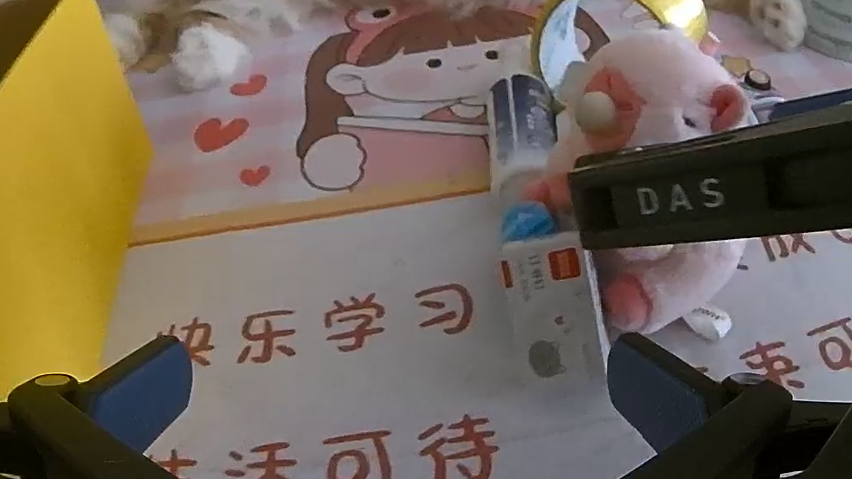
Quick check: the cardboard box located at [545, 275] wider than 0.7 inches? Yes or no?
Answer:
Yes
